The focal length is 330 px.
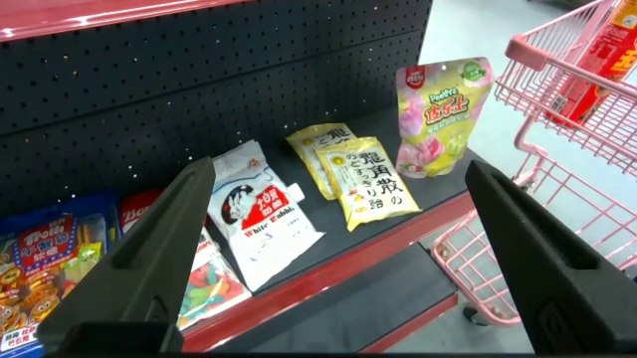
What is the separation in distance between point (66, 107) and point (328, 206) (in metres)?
0.408

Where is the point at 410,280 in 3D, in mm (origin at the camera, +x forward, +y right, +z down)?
(902, 254, 265)

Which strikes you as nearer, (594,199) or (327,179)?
(327,179)

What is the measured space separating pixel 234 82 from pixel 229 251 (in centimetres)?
27.7

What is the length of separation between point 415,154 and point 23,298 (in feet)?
1.972

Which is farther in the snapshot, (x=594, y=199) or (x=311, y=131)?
(x=594, y=199)

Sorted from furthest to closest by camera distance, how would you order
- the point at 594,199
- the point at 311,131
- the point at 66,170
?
the point at 594,199 → the point at 311,131 → the point at 66,170

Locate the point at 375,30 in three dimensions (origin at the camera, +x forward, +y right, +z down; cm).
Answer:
(61.7, 10.8, -29.5)

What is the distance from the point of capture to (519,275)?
0.312ft

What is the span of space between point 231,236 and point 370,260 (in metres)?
0.226

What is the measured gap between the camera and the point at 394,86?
729 millimetres

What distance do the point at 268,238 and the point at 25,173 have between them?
366 millimetres

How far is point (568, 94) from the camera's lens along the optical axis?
537 mm

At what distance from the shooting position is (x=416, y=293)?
87.9 cm

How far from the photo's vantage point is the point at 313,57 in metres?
0.588

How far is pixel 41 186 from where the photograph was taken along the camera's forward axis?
493mm

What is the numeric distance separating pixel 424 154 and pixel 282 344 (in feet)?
1.834

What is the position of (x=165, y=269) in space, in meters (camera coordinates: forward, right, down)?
(0.084, -0.040, 0.022)

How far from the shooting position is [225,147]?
617 mm

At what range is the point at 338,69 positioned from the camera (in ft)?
2.069

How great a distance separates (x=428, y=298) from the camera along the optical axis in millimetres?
873

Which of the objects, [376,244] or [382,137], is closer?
[376,244]

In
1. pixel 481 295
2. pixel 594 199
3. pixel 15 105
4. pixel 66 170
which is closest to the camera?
pixel 15 105
